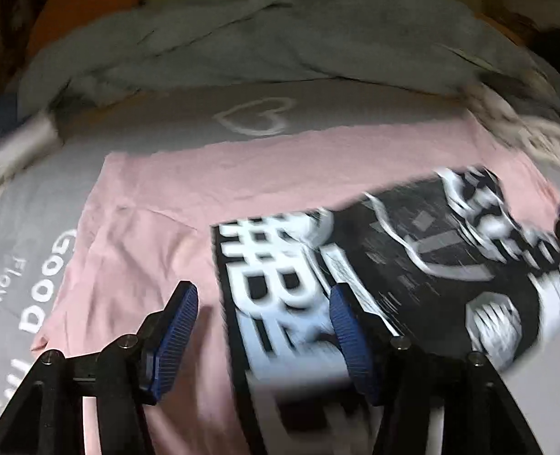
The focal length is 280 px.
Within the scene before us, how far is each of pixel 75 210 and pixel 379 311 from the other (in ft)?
0.874

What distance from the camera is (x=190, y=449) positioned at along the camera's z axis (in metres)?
0.089

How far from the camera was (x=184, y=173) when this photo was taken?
0.808 feet

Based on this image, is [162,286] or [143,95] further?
[143,95]

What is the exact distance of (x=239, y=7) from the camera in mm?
485

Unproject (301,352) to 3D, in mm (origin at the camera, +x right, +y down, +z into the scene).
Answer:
(11, 60, 125)

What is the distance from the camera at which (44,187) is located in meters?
0.247

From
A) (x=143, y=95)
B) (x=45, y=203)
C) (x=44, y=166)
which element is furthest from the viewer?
(x=143, y=95)

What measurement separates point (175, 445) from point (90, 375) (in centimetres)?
6.1

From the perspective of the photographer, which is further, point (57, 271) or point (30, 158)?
point (30, 158)

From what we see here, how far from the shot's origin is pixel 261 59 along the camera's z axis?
47.3 centimetres

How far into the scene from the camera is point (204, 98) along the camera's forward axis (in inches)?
16.94

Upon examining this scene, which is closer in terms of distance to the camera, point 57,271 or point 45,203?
point 57,271

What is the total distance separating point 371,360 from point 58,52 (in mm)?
801

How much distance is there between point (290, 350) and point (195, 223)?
0.117m

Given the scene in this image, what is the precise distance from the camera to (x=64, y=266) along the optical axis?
0.169 m

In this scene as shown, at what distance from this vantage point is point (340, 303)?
0.355 feet

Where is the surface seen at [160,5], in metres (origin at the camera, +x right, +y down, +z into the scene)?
(-0.425, -0.812, 0.713)

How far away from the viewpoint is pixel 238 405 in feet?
0.349

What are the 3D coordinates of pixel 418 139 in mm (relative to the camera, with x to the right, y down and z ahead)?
(163, -99, 286)

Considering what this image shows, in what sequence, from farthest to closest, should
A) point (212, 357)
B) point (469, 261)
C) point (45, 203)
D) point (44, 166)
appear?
1. point (44, 166)
2. point (45, 203)
3. point (469, 261)
4. point (212, 357)

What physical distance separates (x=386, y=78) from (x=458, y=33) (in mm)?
332

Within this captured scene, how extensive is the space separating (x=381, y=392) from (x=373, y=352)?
0.014m
